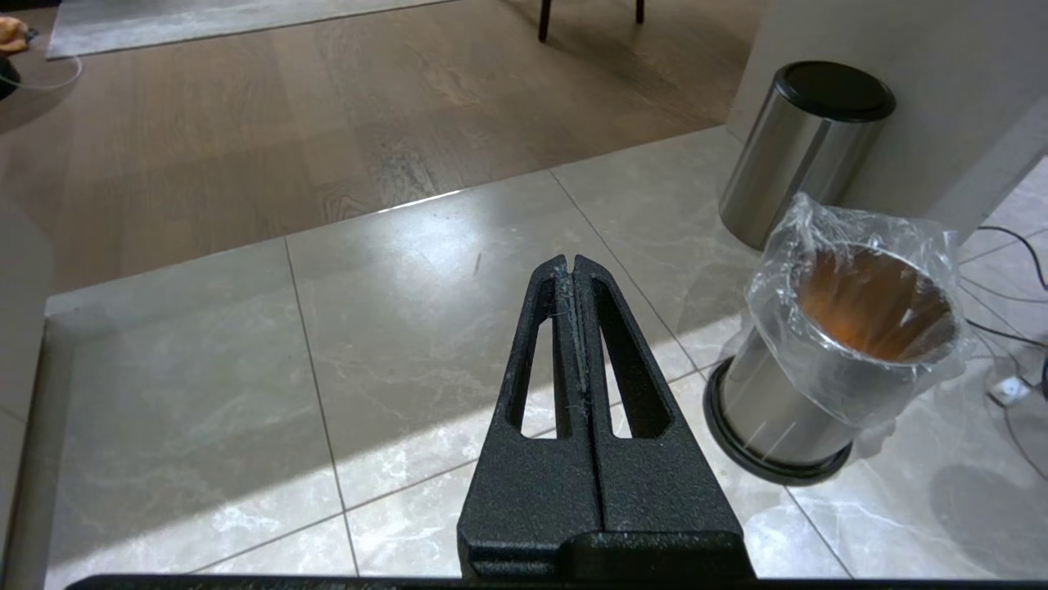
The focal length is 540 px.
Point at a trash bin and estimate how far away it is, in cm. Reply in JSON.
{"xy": [828, 107], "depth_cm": 89.7}
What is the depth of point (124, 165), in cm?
128.9
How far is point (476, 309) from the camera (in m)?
1.004
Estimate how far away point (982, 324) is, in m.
0.978
